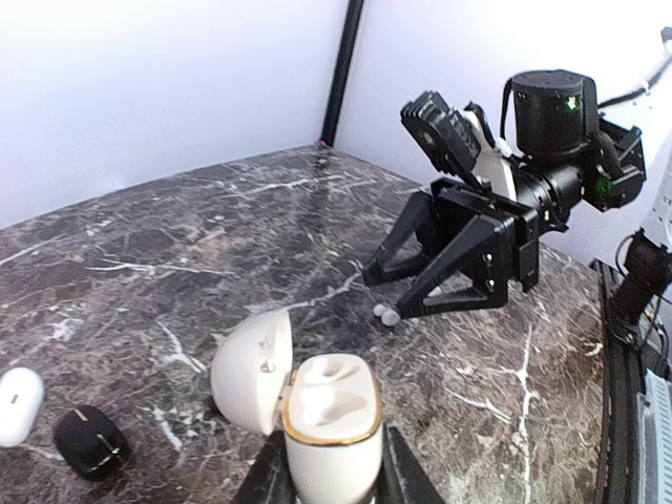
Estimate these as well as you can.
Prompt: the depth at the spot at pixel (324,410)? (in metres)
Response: ~0.071m.

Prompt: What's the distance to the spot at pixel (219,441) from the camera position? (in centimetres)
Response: ~22.1cm.

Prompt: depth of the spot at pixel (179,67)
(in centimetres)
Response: ~50.9cm.

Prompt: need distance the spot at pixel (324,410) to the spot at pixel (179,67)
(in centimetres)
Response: ~60.7cm.

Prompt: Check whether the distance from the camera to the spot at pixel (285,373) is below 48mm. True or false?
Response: False.

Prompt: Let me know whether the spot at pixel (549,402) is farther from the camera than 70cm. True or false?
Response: False.

